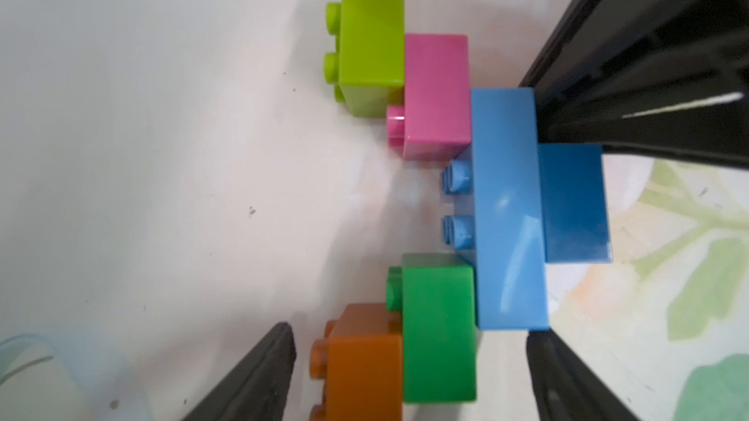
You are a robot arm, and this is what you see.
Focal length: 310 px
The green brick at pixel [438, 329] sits 13 millimeters from the gripper's fingertips.
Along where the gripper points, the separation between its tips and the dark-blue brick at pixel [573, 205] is 15 millimeters.
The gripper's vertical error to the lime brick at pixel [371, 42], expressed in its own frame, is 76 millimeters up.
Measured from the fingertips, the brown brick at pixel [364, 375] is 18 millimeters away.
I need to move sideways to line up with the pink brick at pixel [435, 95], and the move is 7 millimeters right.
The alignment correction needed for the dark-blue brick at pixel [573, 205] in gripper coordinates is 48 millimeters right and 36 millimeters up.
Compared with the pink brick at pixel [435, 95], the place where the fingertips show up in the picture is lower.
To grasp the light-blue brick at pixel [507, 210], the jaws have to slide right.
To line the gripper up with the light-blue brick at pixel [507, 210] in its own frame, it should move 27 millimeters right and 36 millimeters up.
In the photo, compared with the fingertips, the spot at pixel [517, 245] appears higher.
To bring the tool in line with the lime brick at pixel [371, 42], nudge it left.
